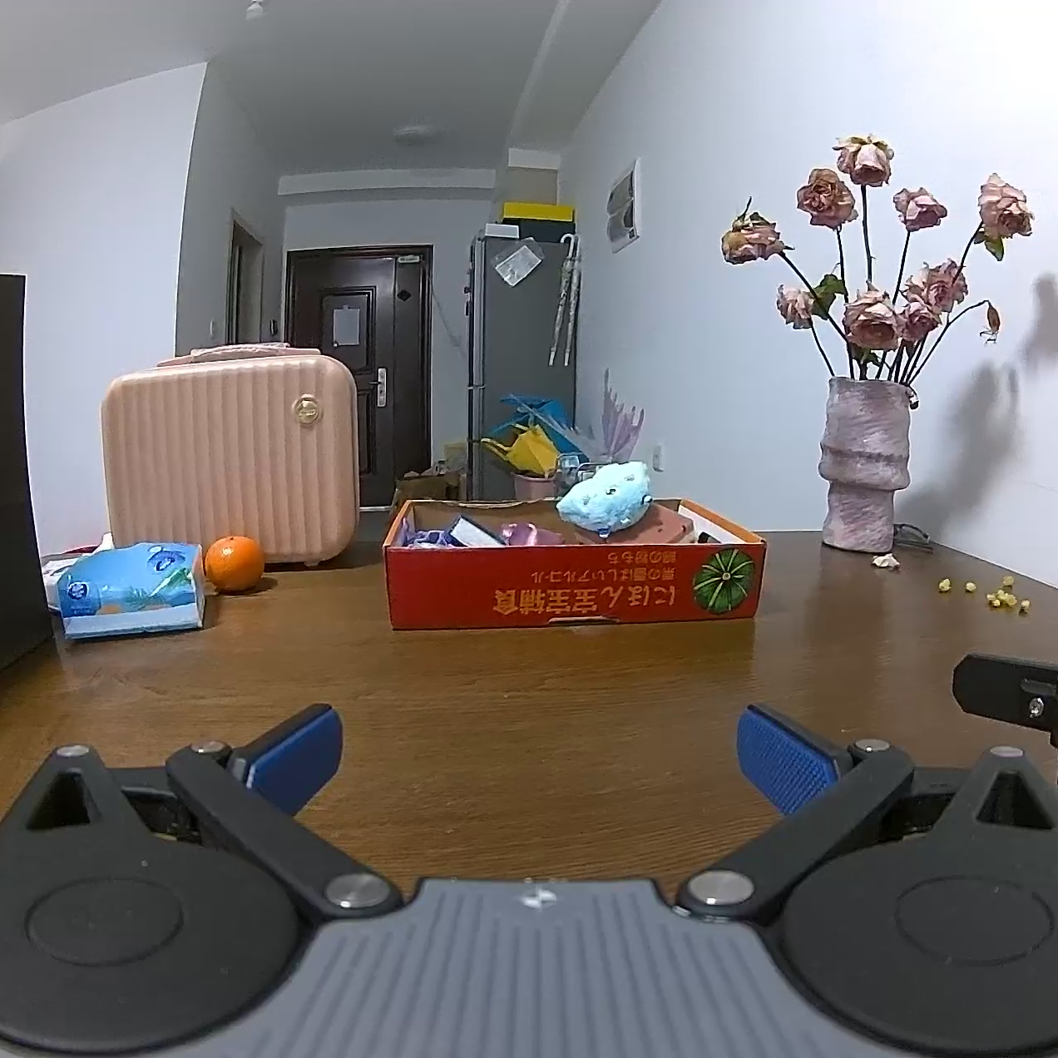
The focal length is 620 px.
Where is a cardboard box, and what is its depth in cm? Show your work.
Position in the image: (709, 580)
Edges: (384, 565), (764, 564)
Span in the image = sqrt((764 - 384)^2 + (565 - 564)^2) = 380 px
Actual span ≈ 32.3 cm
Depth = focal length * actual span / span in the image = 620 * 32.3 / 380 = 52.7 cm
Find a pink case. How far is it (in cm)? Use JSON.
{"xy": [228, 441], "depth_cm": 60.4}
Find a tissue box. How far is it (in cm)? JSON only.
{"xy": [140, 587], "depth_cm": 44.7}
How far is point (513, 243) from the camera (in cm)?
297.2
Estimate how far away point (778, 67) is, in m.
1.084
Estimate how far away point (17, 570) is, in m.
0.381
